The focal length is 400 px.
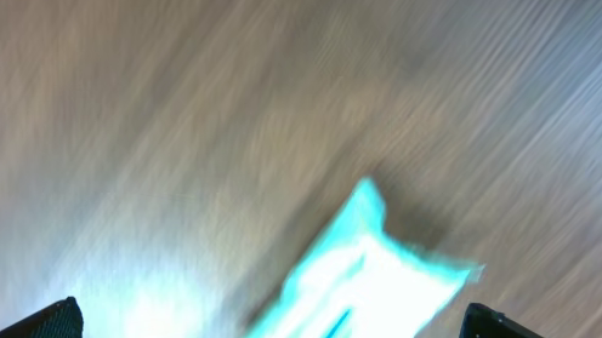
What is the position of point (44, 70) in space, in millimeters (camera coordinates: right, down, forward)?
(-148, -57, 216)

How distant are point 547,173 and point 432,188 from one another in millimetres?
62

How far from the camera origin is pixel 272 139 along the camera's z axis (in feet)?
0.727

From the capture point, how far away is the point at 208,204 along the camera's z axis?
0.739ft

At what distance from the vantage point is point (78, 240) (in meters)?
0.227

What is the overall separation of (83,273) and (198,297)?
73 mm

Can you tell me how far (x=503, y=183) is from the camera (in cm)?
22.5

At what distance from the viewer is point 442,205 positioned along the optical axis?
22.6cm

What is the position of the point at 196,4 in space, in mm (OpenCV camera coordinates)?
(-58, -91, 213)

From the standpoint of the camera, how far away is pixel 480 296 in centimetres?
23.2

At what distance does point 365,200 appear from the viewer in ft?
0.740

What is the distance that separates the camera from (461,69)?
21.8 centimetres

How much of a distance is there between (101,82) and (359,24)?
14.8cm

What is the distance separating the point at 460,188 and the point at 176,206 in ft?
0.529

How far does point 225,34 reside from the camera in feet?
0.706

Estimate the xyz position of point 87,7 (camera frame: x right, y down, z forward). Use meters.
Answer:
(-0.120, -0.091, 0.213)

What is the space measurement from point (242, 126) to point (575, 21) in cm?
18.4

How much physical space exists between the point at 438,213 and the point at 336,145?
0.069 meters
